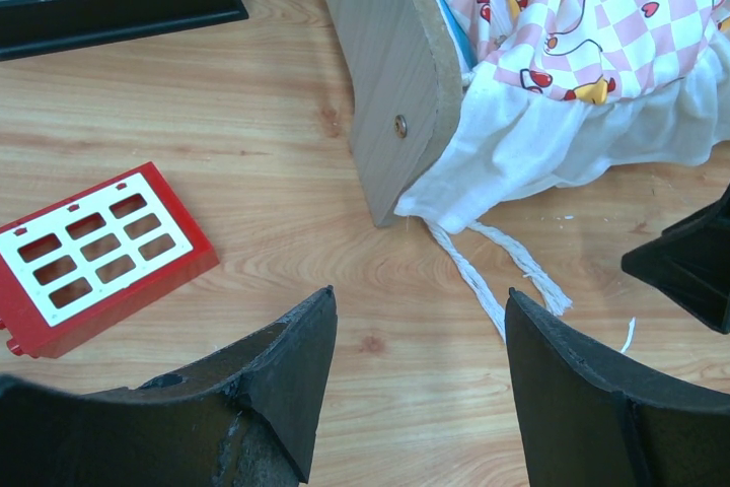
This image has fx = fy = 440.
With the red block located at [98, 254] as the goal, is the required motion of the wooden footboard located at [393, 36] to the left or to the right in the image? Answer: left
If the fingertips moved straight toward the white grid and could travel 30 cm, would they fall short of it? Answer: no
Say the robot moves its gripper 20 cm forward in the direction it's pointing. Would the fingertips end up past where they'd be level with the wooden footboard located at [393, 36]? Answer: yes
Relative to the photo, should the red block located at [98, 254] be pushed down or up so it arrives at the wooden footboard located at [393, 36]? Answer: up
